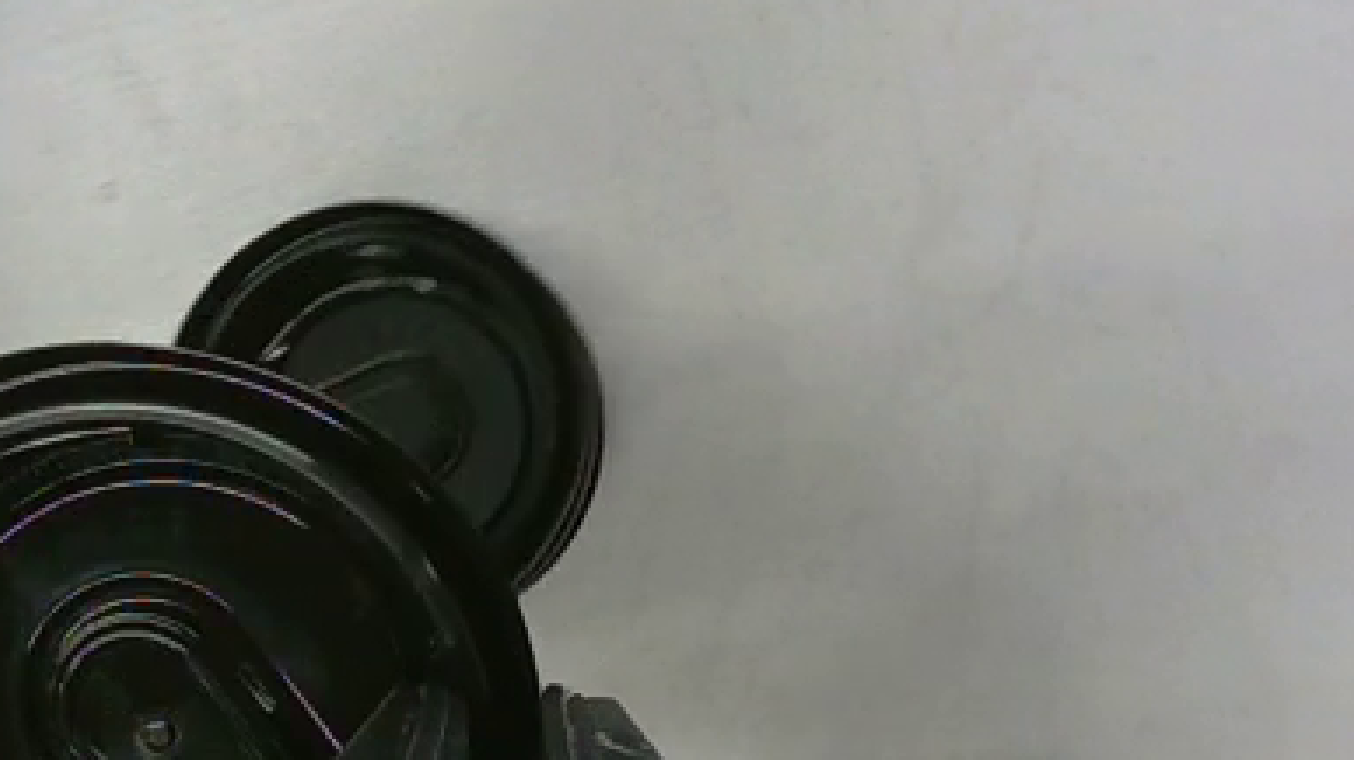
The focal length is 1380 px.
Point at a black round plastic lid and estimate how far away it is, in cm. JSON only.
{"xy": [393, 309], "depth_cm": 28.3}
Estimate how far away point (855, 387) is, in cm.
31.8
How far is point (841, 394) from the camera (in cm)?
31.9
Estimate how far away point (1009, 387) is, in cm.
31.8
